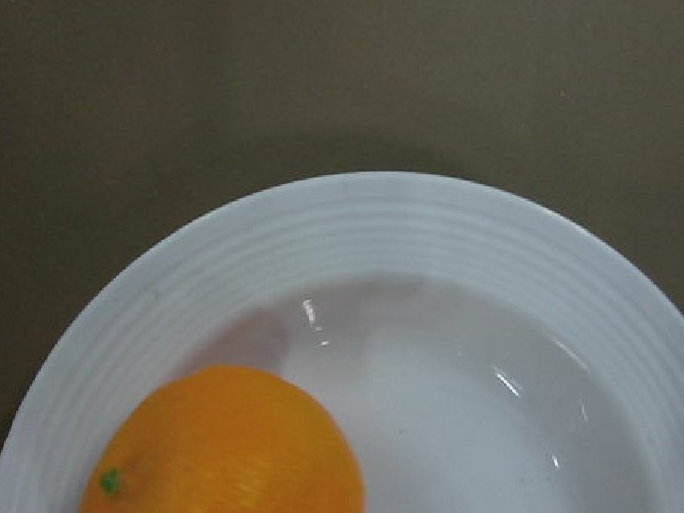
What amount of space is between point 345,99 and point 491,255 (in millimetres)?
72

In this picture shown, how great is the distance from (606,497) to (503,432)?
4.5 centimetres

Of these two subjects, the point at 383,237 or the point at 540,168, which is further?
the point at 540,168

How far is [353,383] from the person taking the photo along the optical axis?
0.747ft

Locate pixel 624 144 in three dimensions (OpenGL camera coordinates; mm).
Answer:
(104, 41, -249)

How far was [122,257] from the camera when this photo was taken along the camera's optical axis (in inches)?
8.96

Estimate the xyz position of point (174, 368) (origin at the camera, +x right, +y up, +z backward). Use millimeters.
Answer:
(-48, -32, -204)

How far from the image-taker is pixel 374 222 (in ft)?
0.677

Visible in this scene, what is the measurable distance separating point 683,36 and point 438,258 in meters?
0.132

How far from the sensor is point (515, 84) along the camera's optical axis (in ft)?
0.794

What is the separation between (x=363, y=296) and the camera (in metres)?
0.216

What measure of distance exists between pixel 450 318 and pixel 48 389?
0.122 meters

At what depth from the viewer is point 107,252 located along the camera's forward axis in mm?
227

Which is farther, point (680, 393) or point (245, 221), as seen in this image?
point (680, 393)

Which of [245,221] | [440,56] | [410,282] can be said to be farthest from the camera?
[440,56]

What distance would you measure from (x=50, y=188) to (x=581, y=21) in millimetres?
190

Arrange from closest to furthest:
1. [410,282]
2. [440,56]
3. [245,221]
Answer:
1. [245,221]
2. [410,282]
3. [440,56]

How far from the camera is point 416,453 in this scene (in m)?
0.234

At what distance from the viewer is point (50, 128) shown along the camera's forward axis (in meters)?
0.223

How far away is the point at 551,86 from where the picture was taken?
0.800ft

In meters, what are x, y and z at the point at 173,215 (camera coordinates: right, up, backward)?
(-0.054, 0.013, -0.229)

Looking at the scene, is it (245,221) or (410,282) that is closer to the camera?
(245,221)

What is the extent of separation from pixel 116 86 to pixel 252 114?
0.043 meters
